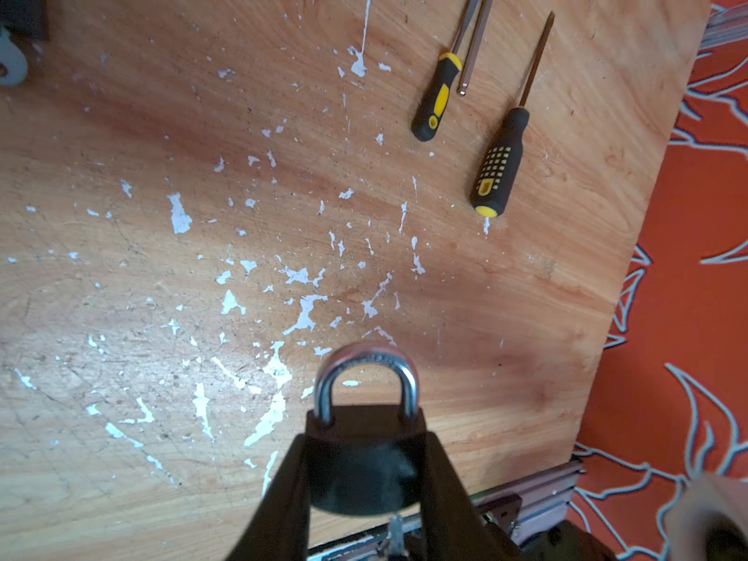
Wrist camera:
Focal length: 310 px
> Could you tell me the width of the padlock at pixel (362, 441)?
3.2 centimeters
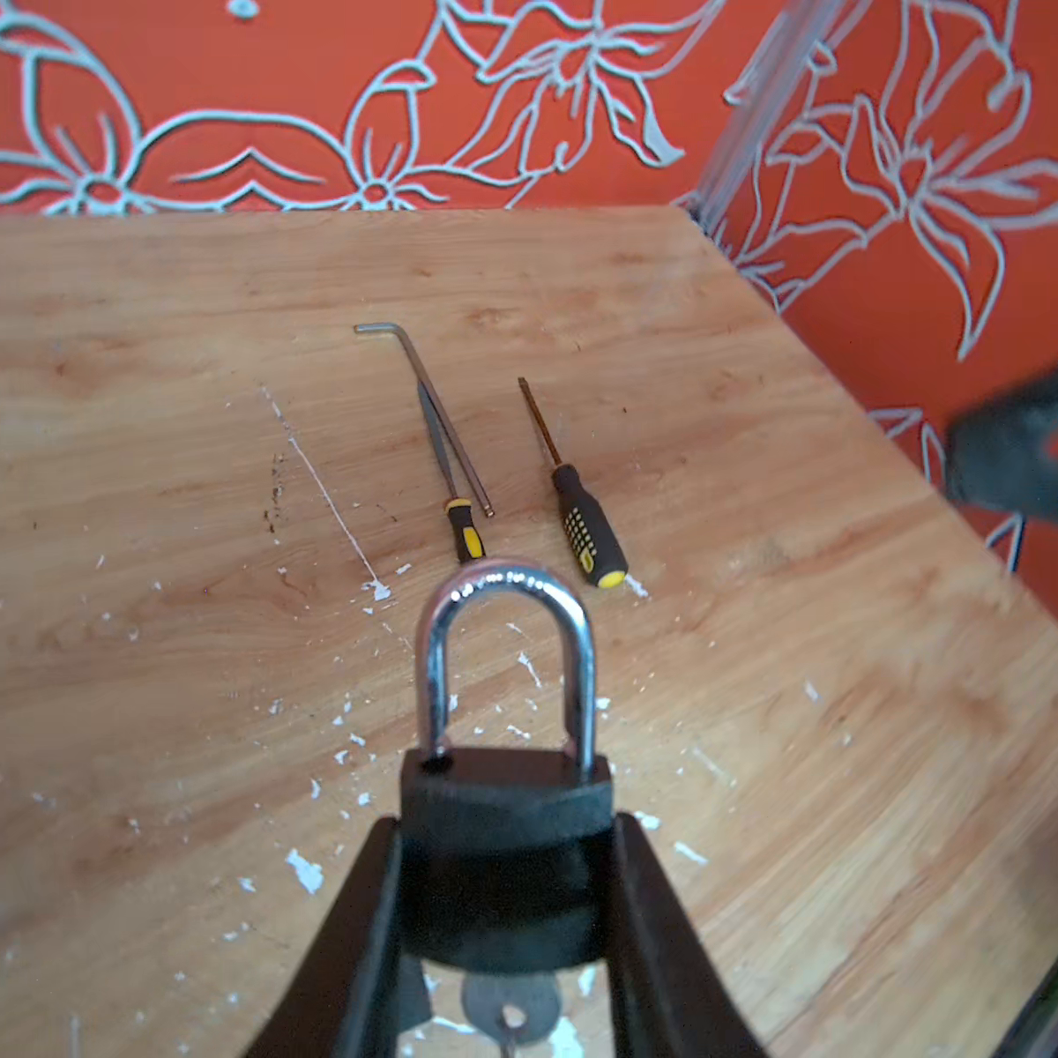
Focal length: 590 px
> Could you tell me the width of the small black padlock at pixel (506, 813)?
3.1 centimeters
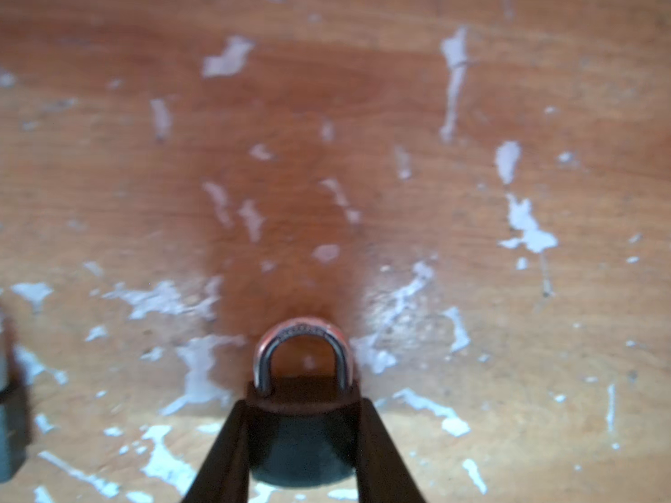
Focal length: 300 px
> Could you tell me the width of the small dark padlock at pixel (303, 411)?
3.1 centimeters
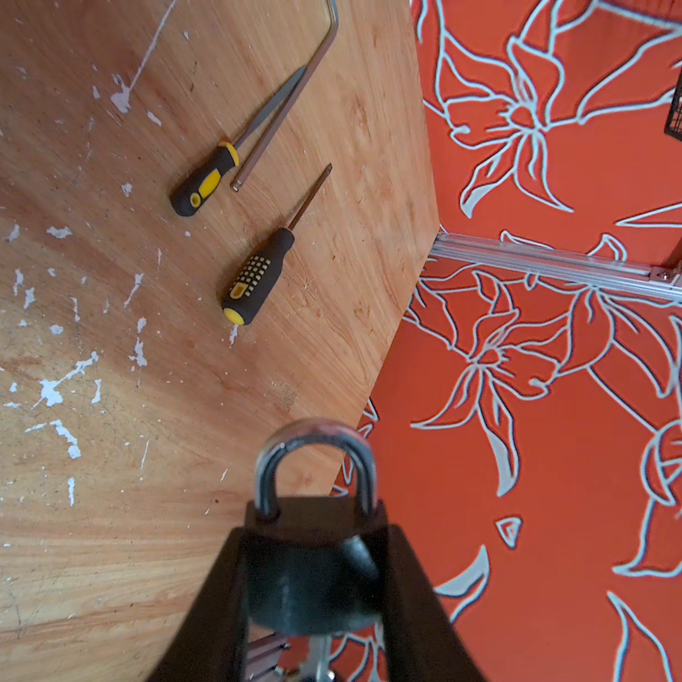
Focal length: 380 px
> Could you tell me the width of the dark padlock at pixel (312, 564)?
3.0 centimeters
